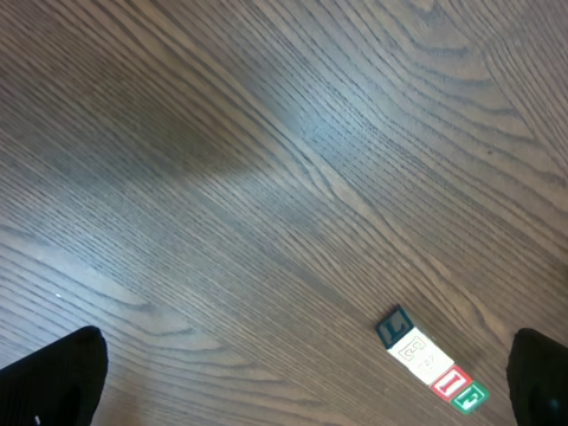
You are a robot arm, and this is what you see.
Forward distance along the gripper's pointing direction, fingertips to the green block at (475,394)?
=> About 6.4 inches.
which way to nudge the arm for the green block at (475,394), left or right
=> Right.
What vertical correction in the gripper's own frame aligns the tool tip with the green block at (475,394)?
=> 8.7 inches down.
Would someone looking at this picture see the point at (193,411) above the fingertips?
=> No.
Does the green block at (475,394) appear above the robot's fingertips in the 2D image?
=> No.
